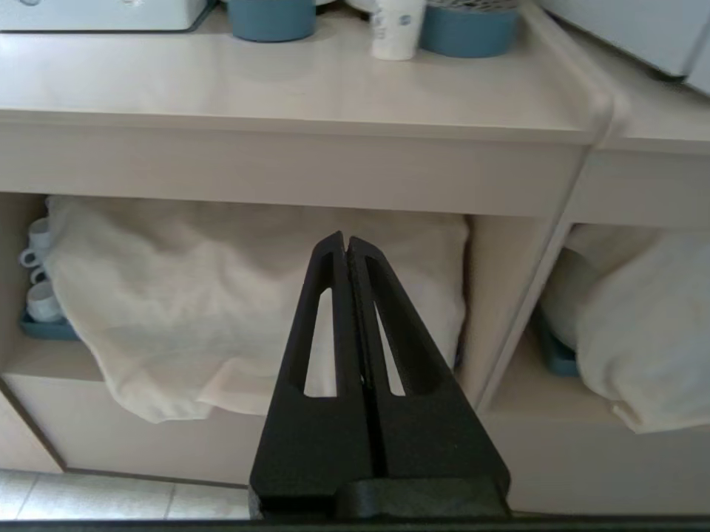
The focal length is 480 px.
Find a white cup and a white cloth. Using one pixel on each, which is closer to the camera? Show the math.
White cup: pixel (46, 312), depth ≈ 85.8 cm
White cloth: pixel (177, 272), depth ≈ 78.0 cm
Depths: 78.0 < 85.8
Closer to the camera: white cloth
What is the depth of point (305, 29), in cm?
63.7
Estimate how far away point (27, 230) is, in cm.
88.5
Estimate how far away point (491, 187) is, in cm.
49.4
